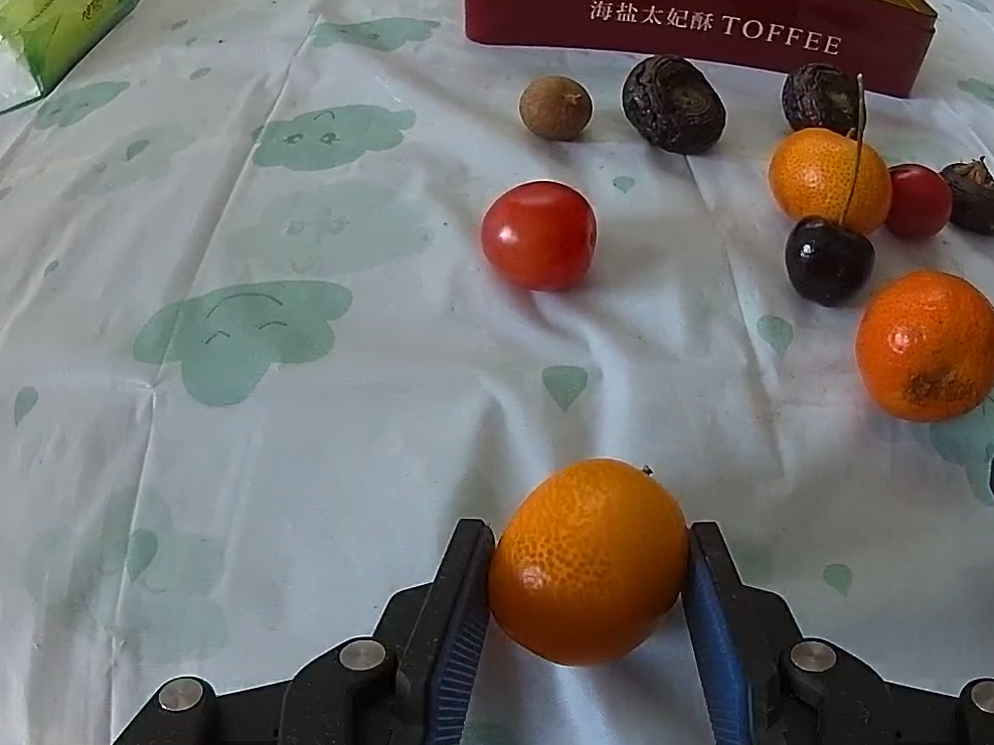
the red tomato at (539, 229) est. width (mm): 31
